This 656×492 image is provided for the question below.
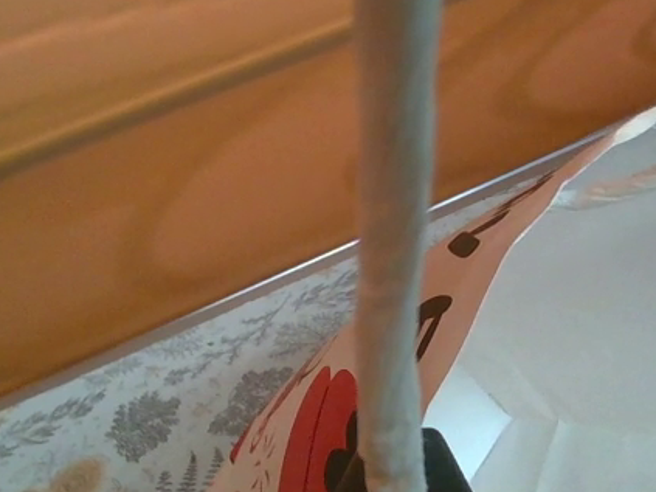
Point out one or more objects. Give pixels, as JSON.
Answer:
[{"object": "cord handle", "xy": [397, 188]}]

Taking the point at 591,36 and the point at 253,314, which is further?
the point at 591,36

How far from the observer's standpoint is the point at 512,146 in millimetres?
622

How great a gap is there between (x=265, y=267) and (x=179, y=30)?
233 millimetres

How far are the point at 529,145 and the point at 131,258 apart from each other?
0.41 m

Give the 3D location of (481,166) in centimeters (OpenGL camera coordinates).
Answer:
(16.1, 8.3, -62.2)

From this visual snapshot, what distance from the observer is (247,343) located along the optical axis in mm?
517

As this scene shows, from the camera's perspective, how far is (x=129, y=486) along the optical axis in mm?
441

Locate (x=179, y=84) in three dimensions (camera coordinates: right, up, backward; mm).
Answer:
(-116, 127, -491)

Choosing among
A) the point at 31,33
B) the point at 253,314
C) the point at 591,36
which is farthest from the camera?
the point at 591,36

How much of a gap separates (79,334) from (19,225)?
12.1 centimetres

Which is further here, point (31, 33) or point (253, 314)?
point (253, 314)

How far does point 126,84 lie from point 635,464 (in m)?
0.43

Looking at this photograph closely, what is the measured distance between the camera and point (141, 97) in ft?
1.60

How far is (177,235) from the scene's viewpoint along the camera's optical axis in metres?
0.56

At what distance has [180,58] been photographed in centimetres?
48.1

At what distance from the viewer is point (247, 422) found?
17.82 inches

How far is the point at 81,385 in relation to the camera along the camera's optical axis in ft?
1.76
